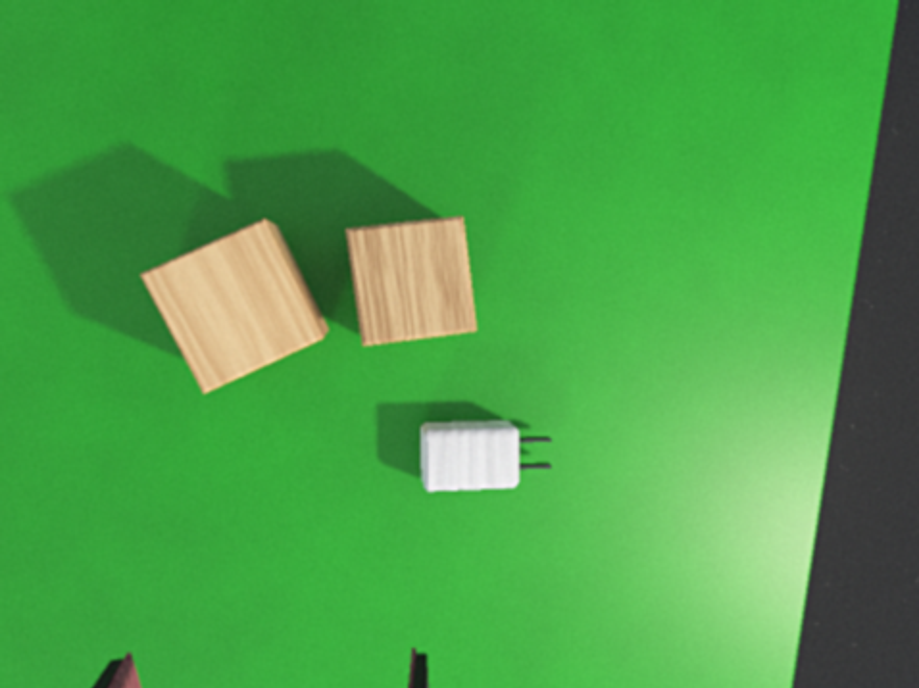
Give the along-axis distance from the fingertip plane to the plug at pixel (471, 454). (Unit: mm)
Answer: 203 millimetres
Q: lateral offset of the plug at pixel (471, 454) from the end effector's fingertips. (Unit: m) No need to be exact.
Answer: 0.03 metres right
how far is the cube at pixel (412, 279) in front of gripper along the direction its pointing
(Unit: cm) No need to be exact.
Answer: 20 centimetres
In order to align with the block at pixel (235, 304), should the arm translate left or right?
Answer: left
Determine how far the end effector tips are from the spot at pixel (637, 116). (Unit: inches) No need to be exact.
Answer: 12 inches
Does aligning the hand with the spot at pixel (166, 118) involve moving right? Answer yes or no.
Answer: no
